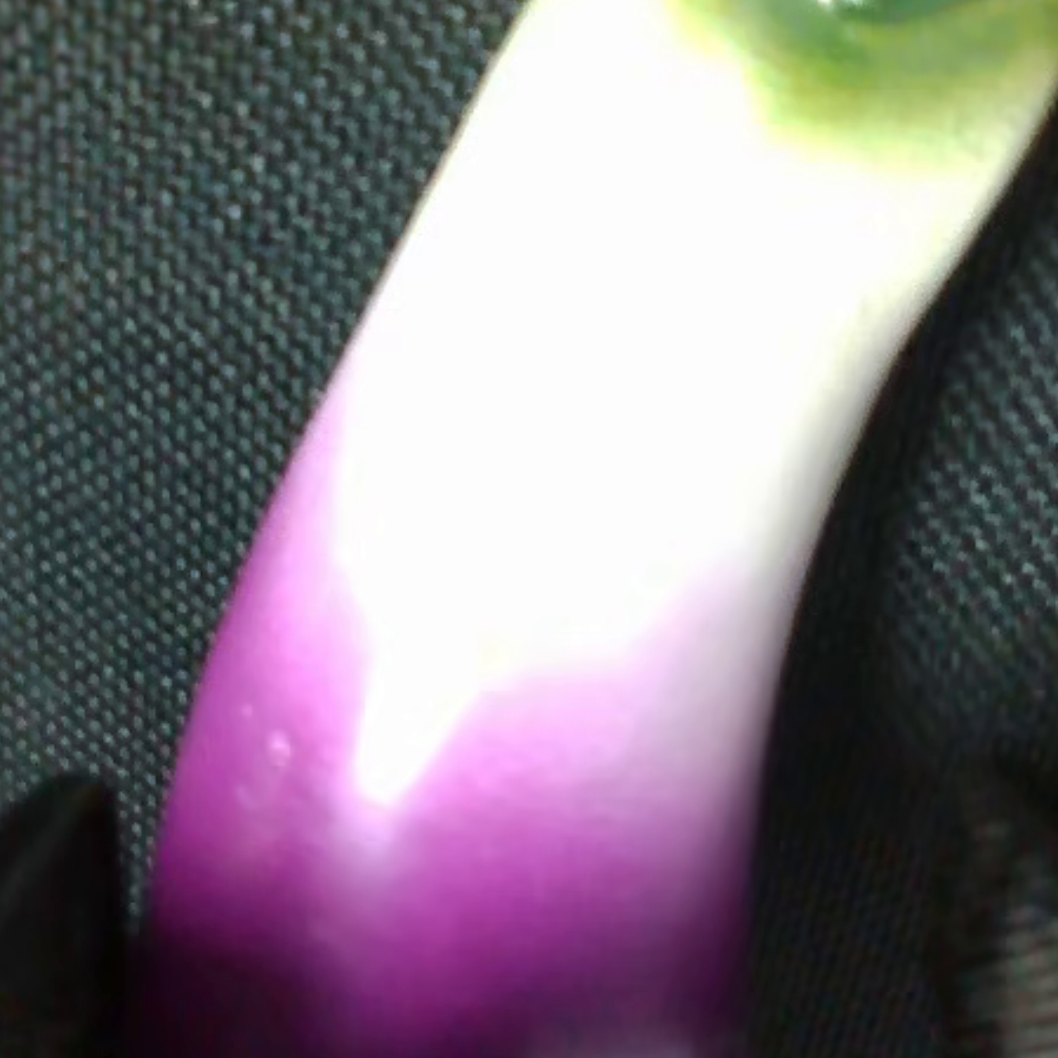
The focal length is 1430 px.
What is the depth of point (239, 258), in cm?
11.3
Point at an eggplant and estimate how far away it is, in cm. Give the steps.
Position in the image: (455, 832)
Edges: (325, 394), (808, 562)
Apparent size = sqrt((808 - 325)^2 + (562 - 394)^2) = 511 px
Actual size: about 3.3 cm
Depth = focal length * actual size / apparent size = 1430 * 3.3 / 511 = 9.2 cm
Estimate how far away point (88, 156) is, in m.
0.111
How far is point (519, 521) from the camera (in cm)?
8.7
